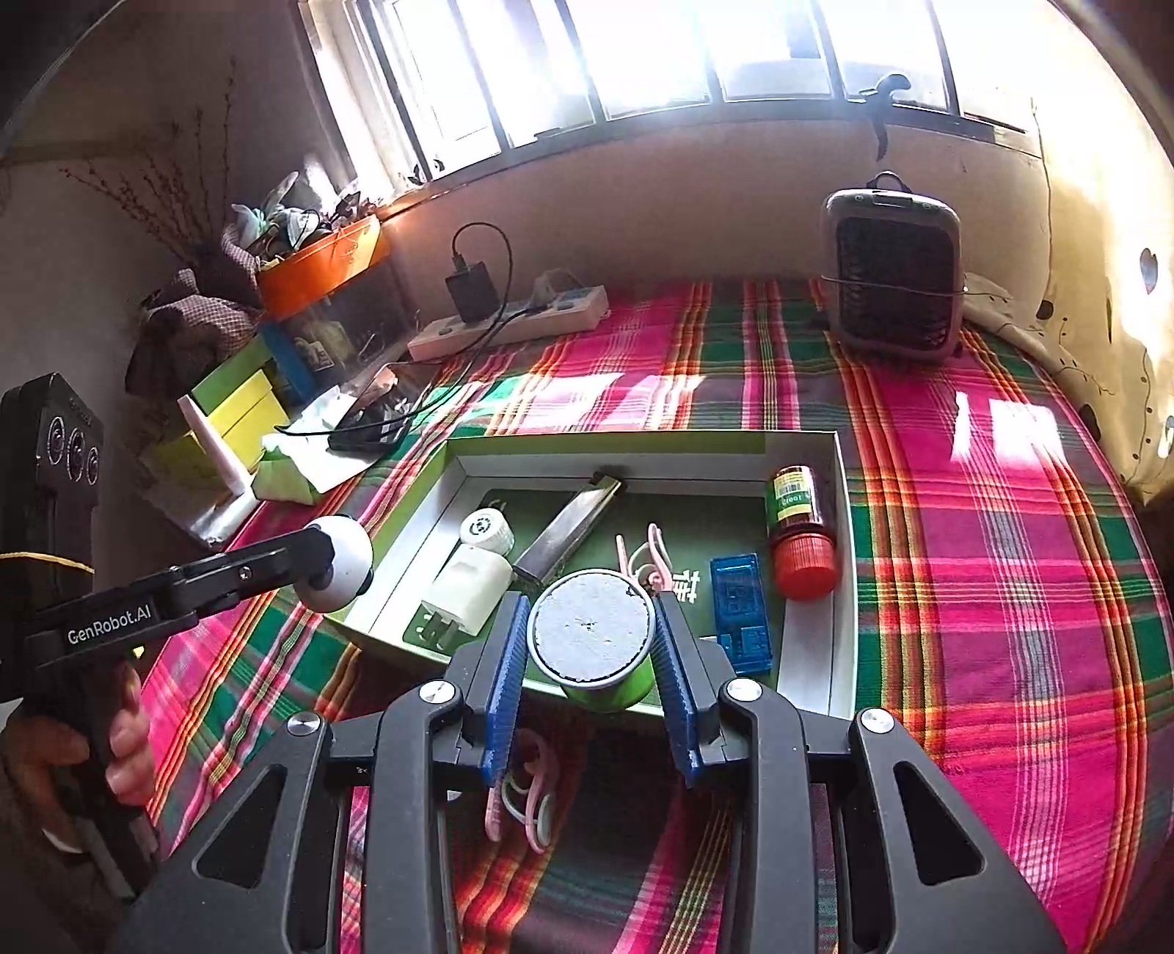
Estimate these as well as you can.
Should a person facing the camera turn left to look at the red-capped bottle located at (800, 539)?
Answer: Yes
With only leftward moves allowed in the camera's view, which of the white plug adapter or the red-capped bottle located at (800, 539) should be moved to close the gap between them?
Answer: The red-capped bottle
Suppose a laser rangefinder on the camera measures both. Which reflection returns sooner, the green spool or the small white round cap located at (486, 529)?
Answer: The green spool
